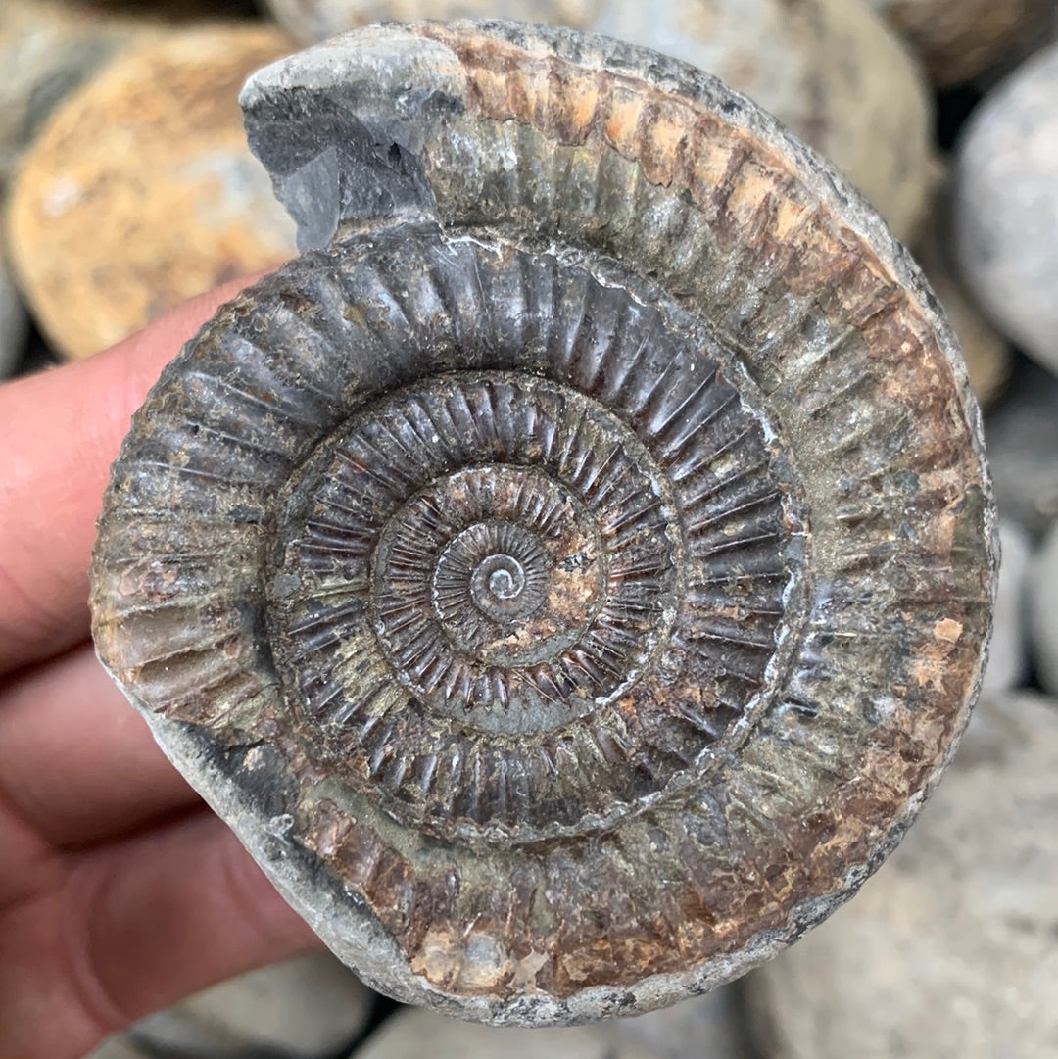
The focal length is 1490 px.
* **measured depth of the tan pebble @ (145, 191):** 188 millimeters.
